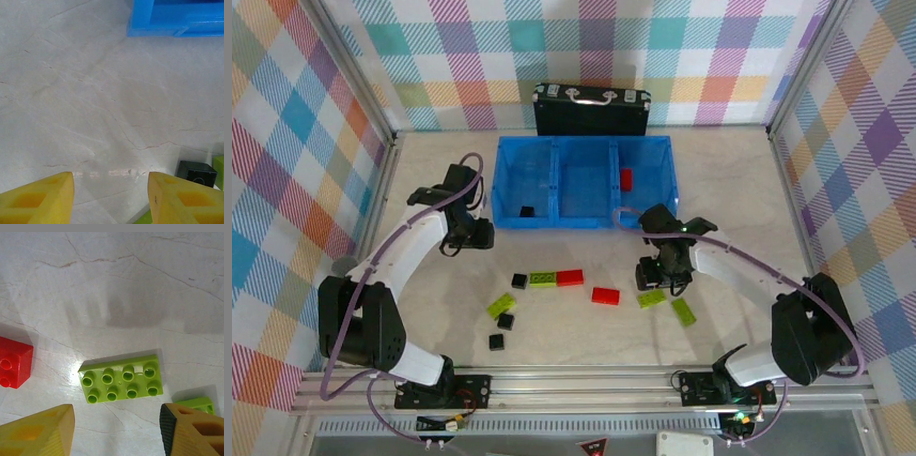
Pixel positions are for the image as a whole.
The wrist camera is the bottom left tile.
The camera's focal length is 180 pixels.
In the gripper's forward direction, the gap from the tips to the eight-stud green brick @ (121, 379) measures 49 millimeters.
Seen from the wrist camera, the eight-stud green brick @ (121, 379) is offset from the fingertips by 4 millimeters right.
